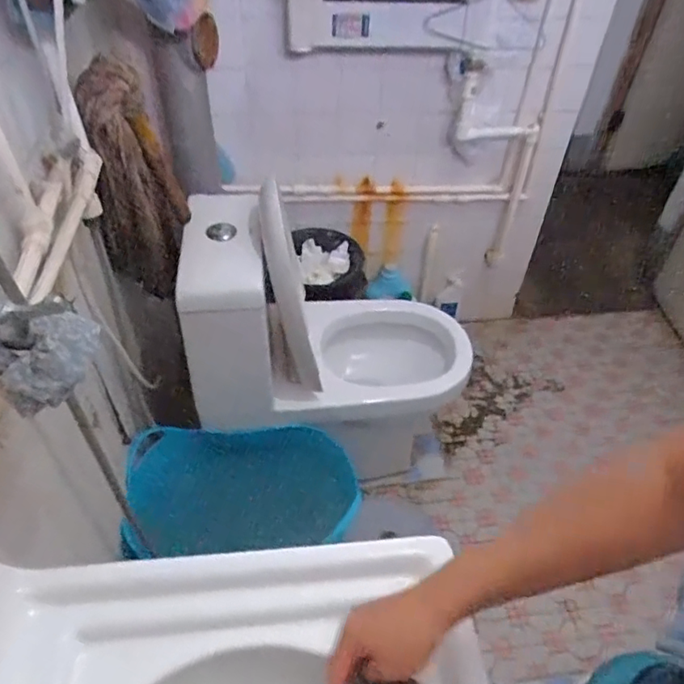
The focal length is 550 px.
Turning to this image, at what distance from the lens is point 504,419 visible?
5.715 ft

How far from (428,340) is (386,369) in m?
0.136

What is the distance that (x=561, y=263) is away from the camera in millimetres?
2023

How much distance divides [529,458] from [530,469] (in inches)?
1.67

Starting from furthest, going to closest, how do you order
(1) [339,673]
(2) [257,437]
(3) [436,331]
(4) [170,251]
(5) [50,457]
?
1. (3) [436,331]
2. (2) [257,437]
3. (4) [170,251]
4. (5) [50,457]
5. (1) [339,673]

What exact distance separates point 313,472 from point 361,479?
339 millimetres

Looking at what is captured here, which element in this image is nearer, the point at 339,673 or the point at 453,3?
the point at 339,673

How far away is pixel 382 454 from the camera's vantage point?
1566 millimetres

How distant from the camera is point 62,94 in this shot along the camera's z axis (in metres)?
0.739

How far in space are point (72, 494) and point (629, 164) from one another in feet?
6.988

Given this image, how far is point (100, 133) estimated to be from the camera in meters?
0.901

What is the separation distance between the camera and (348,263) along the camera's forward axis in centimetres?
162.9

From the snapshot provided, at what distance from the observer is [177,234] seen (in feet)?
3.569

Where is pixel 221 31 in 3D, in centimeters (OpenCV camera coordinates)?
(-33.3, -86.2, 153.8)

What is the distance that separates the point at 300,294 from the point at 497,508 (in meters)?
0.793

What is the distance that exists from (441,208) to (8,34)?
1.265 metres

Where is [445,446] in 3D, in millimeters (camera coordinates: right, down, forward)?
(309, 312, 1653)

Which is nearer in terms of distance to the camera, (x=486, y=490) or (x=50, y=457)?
(x=50, y=457)

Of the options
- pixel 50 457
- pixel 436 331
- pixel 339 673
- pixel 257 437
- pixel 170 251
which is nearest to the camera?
pixel 339 673

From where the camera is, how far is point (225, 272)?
108.8 cm

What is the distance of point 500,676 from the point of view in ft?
3.932

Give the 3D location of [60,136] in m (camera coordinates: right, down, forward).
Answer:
(-0.384, -0.281, 0.757)

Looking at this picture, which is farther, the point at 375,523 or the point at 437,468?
the point at 437,468
